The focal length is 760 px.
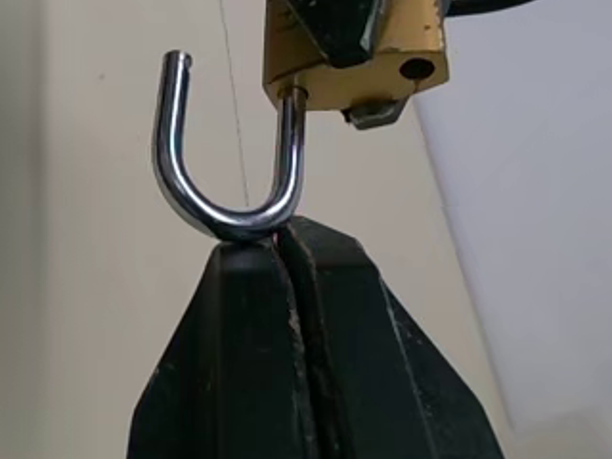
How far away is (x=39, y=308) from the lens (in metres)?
0.257

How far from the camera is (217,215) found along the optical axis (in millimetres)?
90

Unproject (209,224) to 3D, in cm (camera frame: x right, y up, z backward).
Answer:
(-1.2, 0.1, -8.9)

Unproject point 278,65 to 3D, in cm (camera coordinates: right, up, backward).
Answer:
(-0.4, 2.2, -9.9)

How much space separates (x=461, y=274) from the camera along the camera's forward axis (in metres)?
0.748

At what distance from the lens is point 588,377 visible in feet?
2.176

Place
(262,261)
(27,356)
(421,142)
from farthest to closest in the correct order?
(421,142) → (27,356) → (262,261)

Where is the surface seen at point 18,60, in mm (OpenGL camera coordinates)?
(-118, 69, -294)

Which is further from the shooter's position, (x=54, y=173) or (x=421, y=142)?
(x=421, y=142)

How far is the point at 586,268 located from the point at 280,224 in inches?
25.19

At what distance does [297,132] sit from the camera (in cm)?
9.7

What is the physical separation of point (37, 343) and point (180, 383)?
0.649 ft

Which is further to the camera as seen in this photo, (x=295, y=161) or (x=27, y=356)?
(x=27, y=356)

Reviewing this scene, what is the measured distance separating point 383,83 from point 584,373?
2.042ft

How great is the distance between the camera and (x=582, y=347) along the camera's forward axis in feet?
2.202

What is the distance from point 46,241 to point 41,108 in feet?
0.201

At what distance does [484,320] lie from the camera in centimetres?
72.7

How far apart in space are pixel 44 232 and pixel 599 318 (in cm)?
52.3

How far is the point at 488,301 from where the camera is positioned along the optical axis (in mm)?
729

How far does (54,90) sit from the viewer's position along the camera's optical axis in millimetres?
309

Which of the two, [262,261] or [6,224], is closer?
[262,261]

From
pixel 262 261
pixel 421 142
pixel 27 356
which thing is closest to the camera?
pixel 262 261
